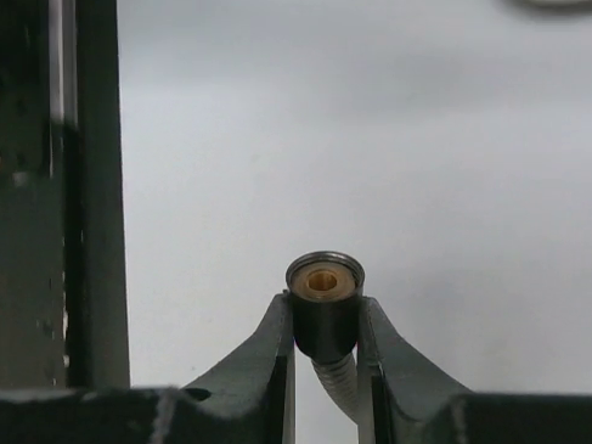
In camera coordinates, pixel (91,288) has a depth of 33 cm.
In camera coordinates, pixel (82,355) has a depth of 32 cm.
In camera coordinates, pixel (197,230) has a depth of 34 cm.
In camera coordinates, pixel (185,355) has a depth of 32 cm.
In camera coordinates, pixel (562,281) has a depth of 31 cm.
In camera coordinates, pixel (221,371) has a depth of 9 cm.
